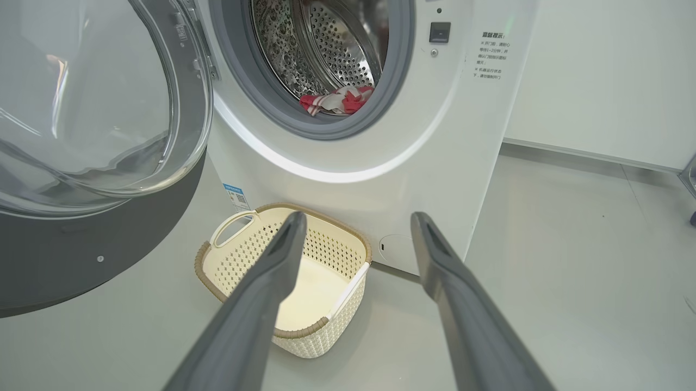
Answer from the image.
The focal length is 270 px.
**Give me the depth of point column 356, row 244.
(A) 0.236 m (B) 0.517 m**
(B) 0.517 m

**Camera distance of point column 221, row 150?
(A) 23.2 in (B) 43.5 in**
(A) 23.2 in

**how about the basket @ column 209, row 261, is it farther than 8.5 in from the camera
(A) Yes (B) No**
(A) Yes

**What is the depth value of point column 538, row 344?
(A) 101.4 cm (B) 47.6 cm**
(B) 47.6 cm

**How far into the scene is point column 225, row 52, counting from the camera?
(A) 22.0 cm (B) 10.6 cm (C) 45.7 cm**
(C) 45.7 cm

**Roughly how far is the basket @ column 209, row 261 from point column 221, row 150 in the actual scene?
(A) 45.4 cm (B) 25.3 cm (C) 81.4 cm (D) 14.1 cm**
(B) 25.3 cm

